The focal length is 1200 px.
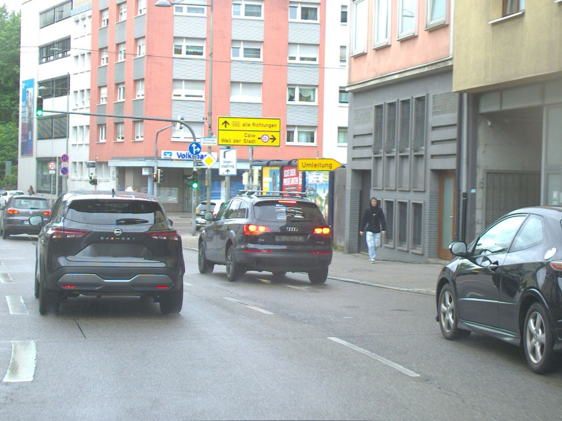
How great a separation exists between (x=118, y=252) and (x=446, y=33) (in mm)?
17101

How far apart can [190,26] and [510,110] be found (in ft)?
180

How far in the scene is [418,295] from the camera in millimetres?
20975

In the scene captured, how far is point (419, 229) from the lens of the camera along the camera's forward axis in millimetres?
31835

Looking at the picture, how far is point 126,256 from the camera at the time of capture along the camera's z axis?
1444cm

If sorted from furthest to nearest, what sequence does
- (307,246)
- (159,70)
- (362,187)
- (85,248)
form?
(159,70) > (362,187) > (307,246) > (85,248)

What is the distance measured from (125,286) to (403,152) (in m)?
19.9

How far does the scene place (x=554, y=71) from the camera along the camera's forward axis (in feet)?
74.3

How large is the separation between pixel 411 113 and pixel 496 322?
70.3ft

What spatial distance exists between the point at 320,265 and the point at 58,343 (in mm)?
10614

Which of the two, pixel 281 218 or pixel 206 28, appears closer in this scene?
pixel 281 218

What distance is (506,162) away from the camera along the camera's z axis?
91.2 feet

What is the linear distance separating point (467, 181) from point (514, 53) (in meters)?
4.55

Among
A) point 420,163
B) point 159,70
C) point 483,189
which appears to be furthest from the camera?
point 159,70

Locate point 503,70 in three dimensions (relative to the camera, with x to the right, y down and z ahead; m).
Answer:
(4.66, -2.91, 25.19)

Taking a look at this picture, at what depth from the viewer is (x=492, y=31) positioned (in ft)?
84.6

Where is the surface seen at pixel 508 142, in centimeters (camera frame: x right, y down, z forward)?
(525, -156, 2774)

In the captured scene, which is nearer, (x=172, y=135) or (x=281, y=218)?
(x=281, y=218)

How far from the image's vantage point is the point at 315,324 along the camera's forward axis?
49.6 ft

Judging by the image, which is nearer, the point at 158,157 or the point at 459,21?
the point at 459,21

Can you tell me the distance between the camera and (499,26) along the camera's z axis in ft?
83.3

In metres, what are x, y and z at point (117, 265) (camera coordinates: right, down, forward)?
(-1.96, 0.66, 14.42)

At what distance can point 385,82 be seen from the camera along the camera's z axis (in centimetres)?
3458
